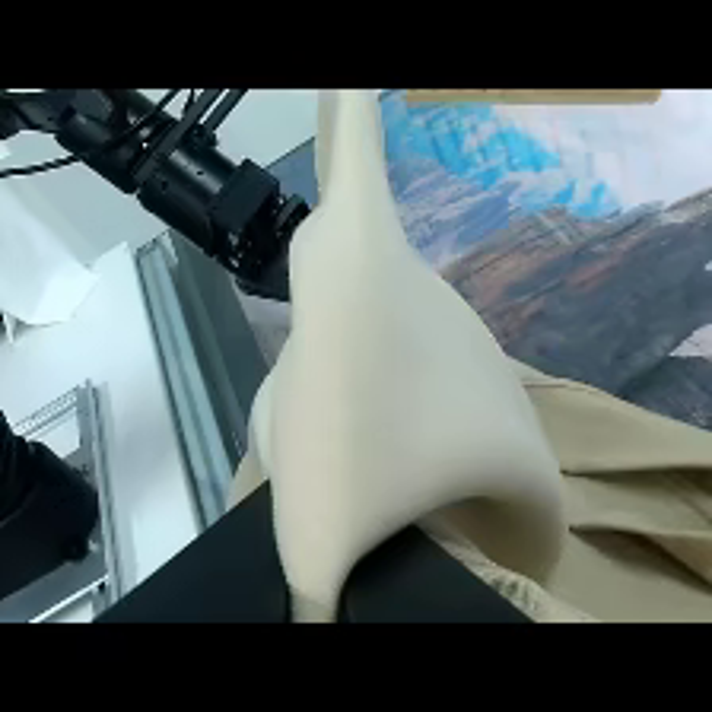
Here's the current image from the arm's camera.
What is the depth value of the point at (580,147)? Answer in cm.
81.8 cm or so.
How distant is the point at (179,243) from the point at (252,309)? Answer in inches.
About 11.4 in, straight-line.
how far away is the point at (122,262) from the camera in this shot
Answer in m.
It's roughly 1.124 m from the lens.
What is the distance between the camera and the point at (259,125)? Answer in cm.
About 115.0 cm from the camera.
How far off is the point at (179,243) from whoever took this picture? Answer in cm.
It's about 108.2 cm away.
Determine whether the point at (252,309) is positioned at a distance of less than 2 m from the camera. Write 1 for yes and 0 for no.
1
